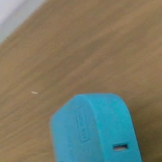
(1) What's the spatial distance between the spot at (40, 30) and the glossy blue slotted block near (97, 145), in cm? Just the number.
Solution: 10.9
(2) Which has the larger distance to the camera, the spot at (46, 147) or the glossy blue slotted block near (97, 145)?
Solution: spot at (46, 147)
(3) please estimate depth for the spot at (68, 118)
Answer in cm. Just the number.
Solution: 10.9
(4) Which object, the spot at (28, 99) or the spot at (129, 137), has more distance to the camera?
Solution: spot at (28, 99)
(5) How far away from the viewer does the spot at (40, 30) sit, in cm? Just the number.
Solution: 17.3
